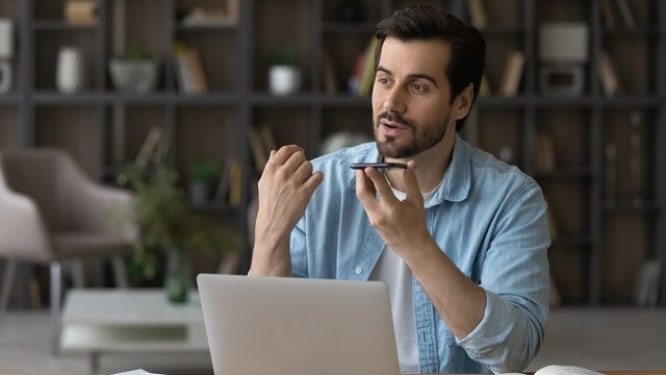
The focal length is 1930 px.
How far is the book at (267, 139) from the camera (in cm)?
1072.4
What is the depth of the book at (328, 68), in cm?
1061.8
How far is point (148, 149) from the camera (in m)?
10.662
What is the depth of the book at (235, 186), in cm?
1062.4
